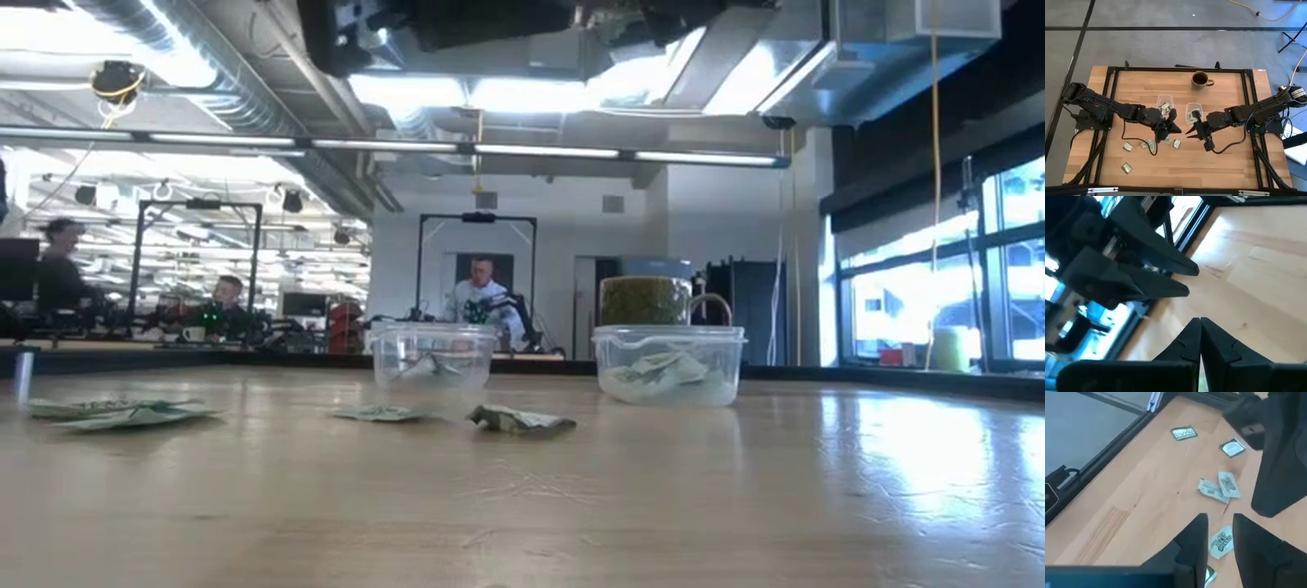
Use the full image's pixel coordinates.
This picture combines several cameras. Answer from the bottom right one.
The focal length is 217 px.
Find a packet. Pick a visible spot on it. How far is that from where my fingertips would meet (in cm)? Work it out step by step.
Where the fingertips would meet: at (1221, 529), depth ≈ 10.9 cm
Packet: at (1221, 539), depth ≈ 33.5 cm
Forward = object depth - fingertip depth = 33.5 - 10.9 = 22.6 cm
Right of the fingertips ≈ 2.2 cm
Down from the fingertips ≈ 5.3 cm
Total distance = √(forward² + right² + down²) = √(22.6² + 2.2² + 5.3²) = 23.3 cm
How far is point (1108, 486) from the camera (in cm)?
36.4
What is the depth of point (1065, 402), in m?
1.787
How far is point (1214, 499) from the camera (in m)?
0.381
